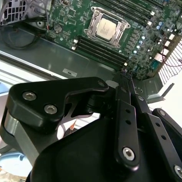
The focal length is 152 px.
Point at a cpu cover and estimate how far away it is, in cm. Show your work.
Location: (117, 35)
Opposite edges: (100, 40), (112, 13)
Size in the image = sqrt((112 - 100)^2 + (40 - 13)^2) = 30 px
Real size: about 6.8 cm
Depth = focal length * real size / size in the image = 152 * 6.8 / 30 = 34.5 cm
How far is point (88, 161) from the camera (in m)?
0.06
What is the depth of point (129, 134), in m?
0.07
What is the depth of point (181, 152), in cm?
9.4
